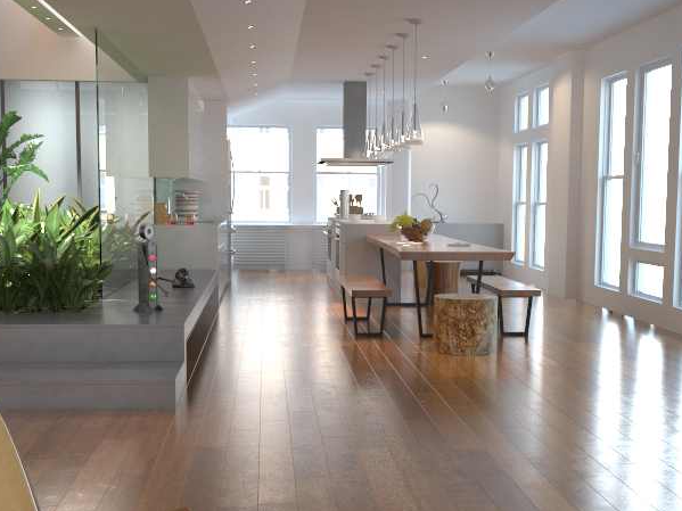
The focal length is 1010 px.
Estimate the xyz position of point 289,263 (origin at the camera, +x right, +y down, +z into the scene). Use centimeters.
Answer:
(-77, 12, 1524)

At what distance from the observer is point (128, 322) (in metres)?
5.93

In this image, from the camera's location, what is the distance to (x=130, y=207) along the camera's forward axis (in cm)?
877

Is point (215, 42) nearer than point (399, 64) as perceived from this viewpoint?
Yes

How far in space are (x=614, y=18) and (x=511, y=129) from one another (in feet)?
16.8

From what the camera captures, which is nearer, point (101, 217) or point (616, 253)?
point (101, 217)

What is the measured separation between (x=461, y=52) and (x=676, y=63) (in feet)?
7.47

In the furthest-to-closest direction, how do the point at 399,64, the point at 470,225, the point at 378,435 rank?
the point at 470,225, the point at 399,64, the point at 378,435

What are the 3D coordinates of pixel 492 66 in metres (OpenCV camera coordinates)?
(1.86, -2.31, 12.47)

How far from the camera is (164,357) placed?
5.89m

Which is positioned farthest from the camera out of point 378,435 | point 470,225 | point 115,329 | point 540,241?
point 470,225

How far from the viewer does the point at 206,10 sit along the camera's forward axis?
6582 millimetres

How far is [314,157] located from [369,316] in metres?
6.61

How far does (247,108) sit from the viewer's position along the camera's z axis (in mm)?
14511

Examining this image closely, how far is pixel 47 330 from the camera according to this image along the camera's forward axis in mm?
5828

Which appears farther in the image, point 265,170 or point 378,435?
point 265,170

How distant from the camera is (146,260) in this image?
6487 mm

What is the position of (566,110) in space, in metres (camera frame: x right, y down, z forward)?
(2.49, -1.59, 11.16)

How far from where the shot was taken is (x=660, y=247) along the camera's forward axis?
889 cm

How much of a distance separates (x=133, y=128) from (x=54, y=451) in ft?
16.7

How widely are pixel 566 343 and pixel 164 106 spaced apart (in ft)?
15.4

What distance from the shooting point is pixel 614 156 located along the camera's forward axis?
406 inches

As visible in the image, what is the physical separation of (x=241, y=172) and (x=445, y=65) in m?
5.10
